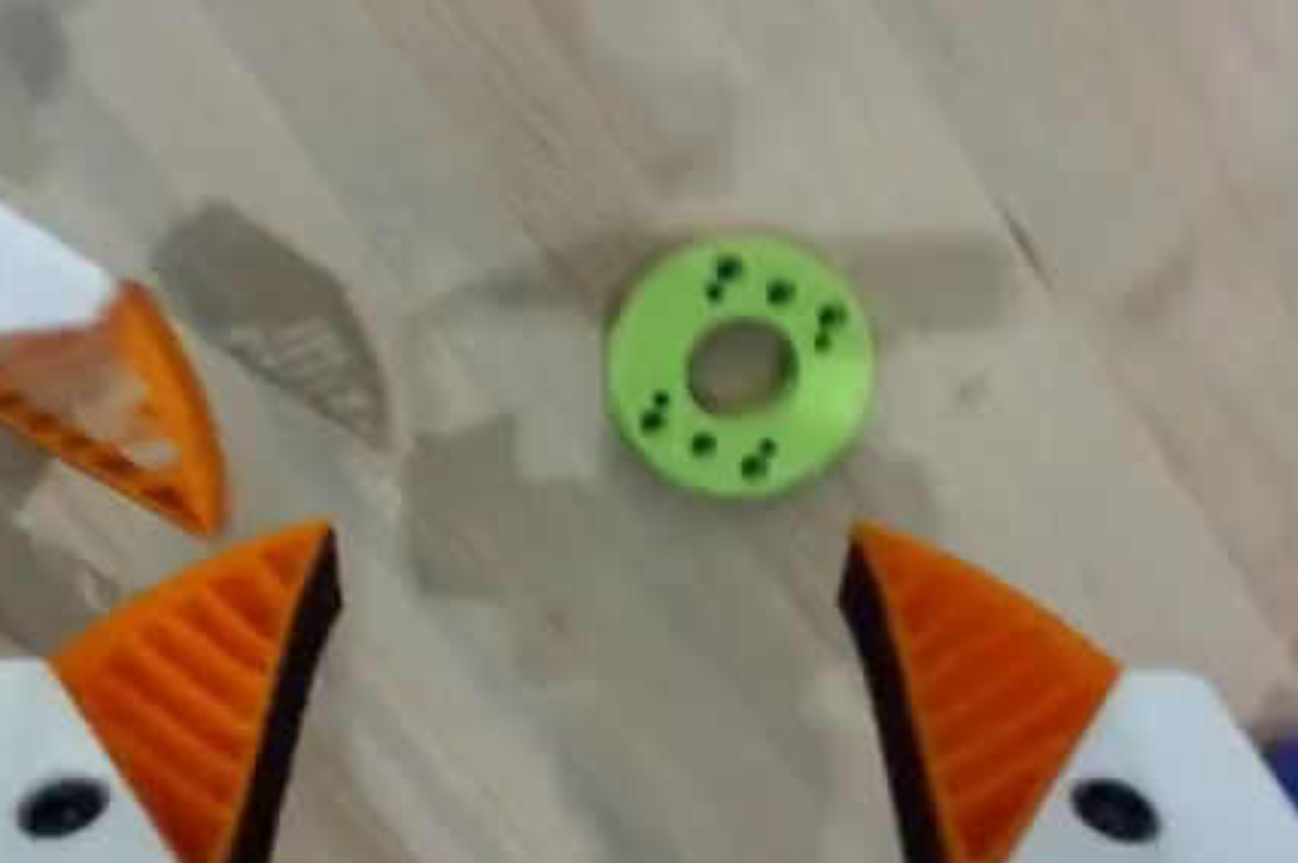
Prompt: To grasp the green disc, what opening width is needed?
A: 87 millimeters B: 132 millimeters
Response: A

Prompt: What's the camera depth reading for the green disc?
A: 240 millimeters B: 158 millimeters C: 366 millimeters
Response: C

